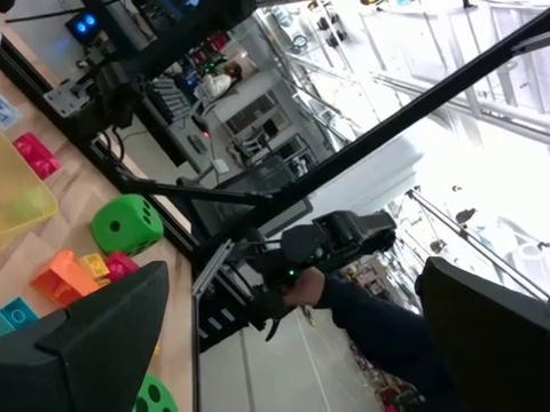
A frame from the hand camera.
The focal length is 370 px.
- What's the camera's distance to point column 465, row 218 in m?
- ~4.40 m
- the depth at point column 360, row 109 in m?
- ~4.75 m
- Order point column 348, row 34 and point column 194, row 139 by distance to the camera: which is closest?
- point column 194, row 139
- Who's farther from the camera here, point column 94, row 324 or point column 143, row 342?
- point column 143, row 342
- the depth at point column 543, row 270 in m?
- ~3.77 m
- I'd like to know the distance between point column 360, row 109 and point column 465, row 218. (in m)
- ~1.81 m
